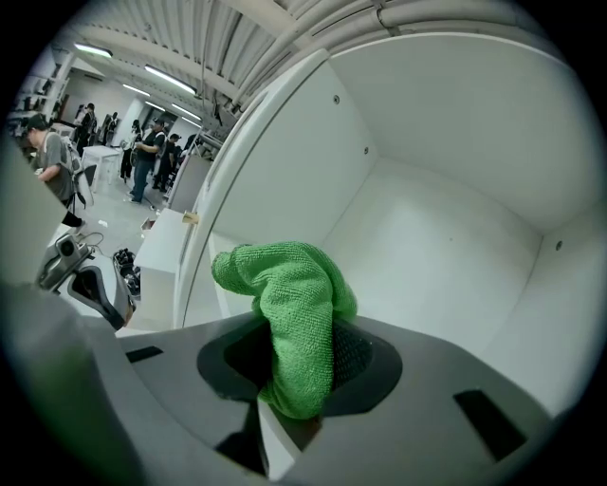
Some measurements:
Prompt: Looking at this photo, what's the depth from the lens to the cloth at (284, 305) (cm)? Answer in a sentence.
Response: From the viewpoint of this photo, the cloth at (284, 305) is 8 cm away.

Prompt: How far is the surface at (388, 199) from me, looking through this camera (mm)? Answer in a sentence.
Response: The surface at (388, 199) lies at roughly 270 mm from the camera.

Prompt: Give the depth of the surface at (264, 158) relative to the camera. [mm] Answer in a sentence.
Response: The estimated depth of the surface at (264, 158) from the camera is 174 mm.

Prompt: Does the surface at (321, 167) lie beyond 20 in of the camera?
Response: Nope

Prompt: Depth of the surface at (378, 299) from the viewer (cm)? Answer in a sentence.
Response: The estimated depth of the surface at (378, 299) from the camera is 24 cm.

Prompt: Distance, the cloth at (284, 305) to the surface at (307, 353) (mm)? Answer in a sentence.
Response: distance from the cloth at (284, 305) to the surface at (307, 353) is roughly 32 mm

